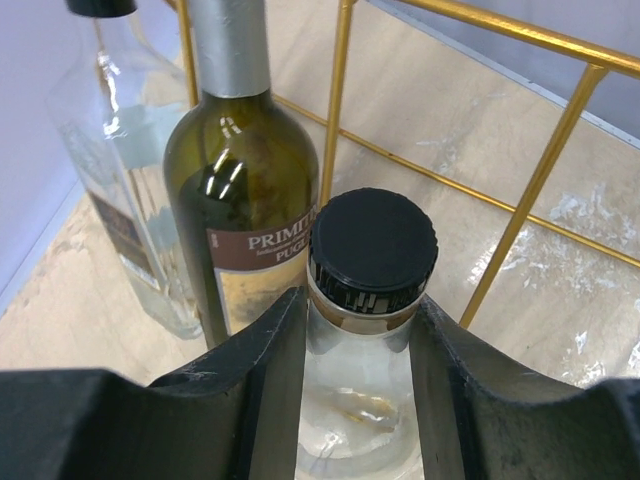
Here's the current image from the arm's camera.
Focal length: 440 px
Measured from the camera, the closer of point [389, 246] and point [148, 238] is point [389, 246].
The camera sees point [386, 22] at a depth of 0.372 metres.
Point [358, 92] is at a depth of 0.369 metres.
